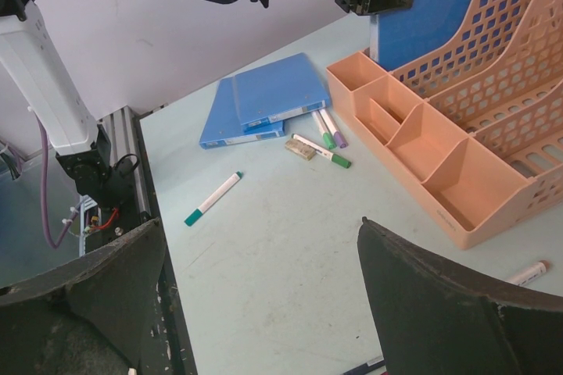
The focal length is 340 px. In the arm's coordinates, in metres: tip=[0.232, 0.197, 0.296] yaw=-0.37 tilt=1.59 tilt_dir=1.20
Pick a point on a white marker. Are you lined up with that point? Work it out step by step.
White marker: at (234, 179)
Spot straight below the gripper: (336, 367)
Error right in the image ≈ -0.130 m
Error up in the image ≈ 0.291 m
Image right, in the arm's axes = (cos(yaw), sin(yaw)) = (cos(-0.37), sin(-0.37)) = (0.932, -0.362)
Image up, in the arm's axes = (-sin(yaw), cos(yaw)) = (0.362, 0.932)
Move = error right × image right + error up × image up = -0.130 × (0.932, -0.362) + 0.291 × (0.362, 0.932) = (-0.016, 0.318) m
Goal = tip + move = (0.232, 0.197) + (-0.016, 0.318) = (0.216, 0.515) m
Distance to move = √((-0.016)² + 0.318²) = 0.318 m
Lined up (within 0.02 m)? 0.318 ≥ 0.02, so no
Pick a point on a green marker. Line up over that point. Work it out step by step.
Green marker: at (324, 132)
Spot straight below the gripper: (336, 367)
Error right in the image ≈ 0.028 m (measured in the arm's xy plane; from this camera angle, the point appears left of the landing spot)
Error up in the image ≈ 0.353 m
Image right, in the arm's axes = (cos(yaw), sin(yaw)) = (cos(-0.37), sin(-0.37)) = (0.932, -0.362)
Image up, in the arm's axes = (-sin(yaw), cos(yaw)) = (0.362, 0.932)
Move = error right × image right + error up × image up = 0.028 × (0.932, -0.362) + 0.353 × (0.362, 0.932) = (0.154, 0.319) m
Goal = tip + move = (0.232, 0.197) + (0.154, 0.319) = (0.386, 0.516) m
Distance to move = √(0.154² + 0.319²) = 0.354 m
Lined up before the move (within 0.02 m)? 0.354 ≥ 0.02, so no
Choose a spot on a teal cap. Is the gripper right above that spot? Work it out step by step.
Teal cap: at (193, 218)
Spot straight below the gripper: (336, 367)
Error right in the image ≈ -0.197 m
Error up in the image ≈ 0.227 m
Image right, in the arm's axes = (cos(yaw), sin(yaw)) = (cos(-0.37), sin(-0.37)) = (0.932, -0.362)
Image up, in the arm's axes = (-sin(yaw), cos(yaw)) = (0.362, 0.932)
Move = error right × image right + error up × image up = -0.197 × (0.932, -0.362) + 0.227 × (0.362, 0.932) = (-0.101, 0.283) m
Goal = tip + move = (0.232, 0.197) + (-0.101, 0.283) = (0.131, 0.480) m
Distance to move = √((-0.101)² + 0.283²) = 0.300 m
Lined up (within 0.02 m)? 0.300 ≥ 0.02, so no
